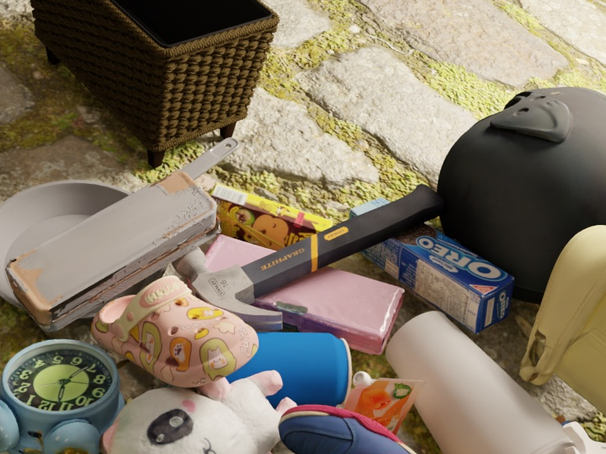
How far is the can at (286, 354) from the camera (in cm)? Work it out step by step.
Opposite edges: (225, 378), (351, 378)
Actual span across the line of sight ≈ 12.7 cm
Span in pixels = 351 − 225 = 126 px
Focal length ≈ 750 px
Distance from the camera = focal length × actual span / span in pixels = 750 × 12.7 / 126 = 75.6 cm
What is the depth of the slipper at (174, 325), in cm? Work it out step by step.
Opposite edges: (118, 298), (232, 372)
Actual span across the line of sight ≈ 12.6 cm
Span in pixels = √((232 − 118)² + (372 − 298)²) = 136 px
Distance from the camera = focal length × actual span / span in pixels = 750 × 12.6 / 136 = 69.5 cm
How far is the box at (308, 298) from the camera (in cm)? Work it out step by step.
Opposite edges: (205, 264), (395, 321)
Actual span across the line of sight ≈ 22.3 cm
Span in pixels = √((395 − 205)² + (321 − 264)²) = 198 px
Distance from the camera = focal length × actual span / span in pixels = 750 × 22.3 / 198 = 84.5 cm
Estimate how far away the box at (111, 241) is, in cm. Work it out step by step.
Opposite edges: (22, 305), (212, 198)
Actual span across the line of sight ≈ 22.4 cm
Span in pixels = √((212 − 22)² + (305 − 198)²) = 218 px
Distance from the camera = focal length × actual span / span in pixels = 750 × 22.4 / 218 = 77.1 cm
